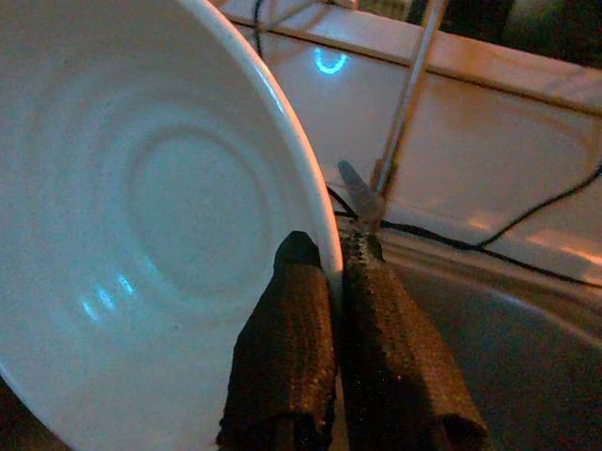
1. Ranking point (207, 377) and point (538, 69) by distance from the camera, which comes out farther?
point (538, 69)
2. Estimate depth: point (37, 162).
roughly 145 millimetres
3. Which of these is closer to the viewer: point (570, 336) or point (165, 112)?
point (165, 112)
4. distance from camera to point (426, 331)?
roughly 63 millimetres
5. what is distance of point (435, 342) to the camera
roughly 62 millimetres
